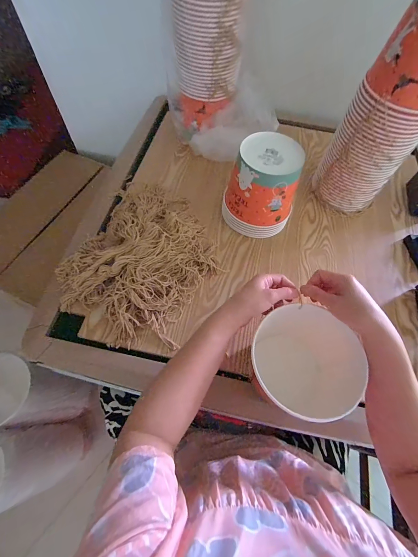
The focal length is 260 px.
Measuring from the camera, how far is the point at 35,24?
871mm

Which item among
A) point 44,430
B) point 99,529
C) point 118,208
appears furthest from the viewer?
point 44,430

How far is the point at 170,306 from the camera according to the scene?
52.1cm

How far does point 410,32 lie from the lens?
16.23 inches

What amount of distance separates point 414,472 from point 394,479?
2.8 centimetres

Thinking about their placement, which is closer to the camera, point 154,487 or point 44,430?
point 154,487

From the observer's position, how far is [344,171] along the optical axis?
0.60m

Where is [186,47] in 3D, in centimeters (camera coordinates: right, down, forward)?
(-5.1, -51.8, 58.2)

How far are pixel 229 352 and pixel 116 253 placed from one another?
0.29 meters

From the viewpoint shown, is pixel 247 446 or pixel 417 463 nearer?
pixel 417 463

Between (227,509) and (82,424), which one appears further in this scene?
(82,424)

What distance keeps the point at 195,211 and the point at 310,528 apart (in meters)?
0.59

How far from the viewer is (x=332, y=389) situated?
47.3 cm

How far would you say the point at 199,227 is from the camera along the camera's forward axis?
2.035ft

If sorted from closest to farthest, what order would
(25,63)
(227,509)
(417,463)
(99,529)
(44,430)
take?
(99,529) → (227,509) → (417,463) → (44,430) → (25,63)

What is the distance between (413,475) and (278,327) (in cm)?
25.5

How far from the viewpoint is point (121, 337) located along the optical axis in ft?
1.61

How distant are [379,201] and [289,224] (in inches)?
10.82

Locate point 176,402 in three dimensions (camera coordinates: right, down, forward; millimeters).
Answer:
(-45, 171, 359)

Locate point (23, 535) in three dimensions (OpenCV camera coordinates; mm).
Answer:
(-457, 636, 642)

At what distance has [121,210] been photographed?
61.9 centimetres

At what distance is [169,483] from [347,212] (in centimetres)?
68.9

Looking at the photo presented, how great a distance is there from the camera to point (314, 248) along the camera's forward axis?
0.62 meters
